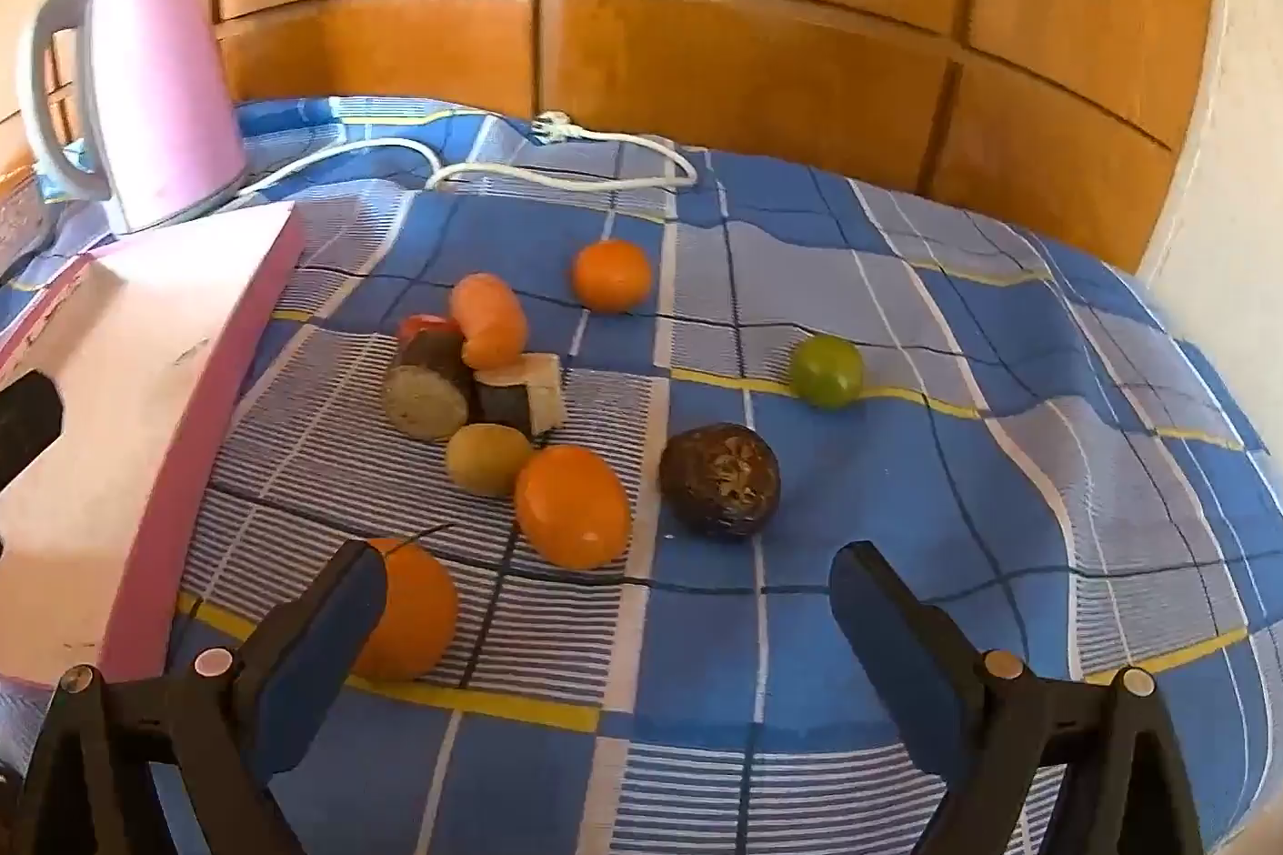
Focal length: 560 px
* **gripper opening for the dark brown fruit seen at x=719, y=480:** 40 millimeters
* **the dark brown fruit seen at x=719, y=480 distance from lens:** 173 millimeters
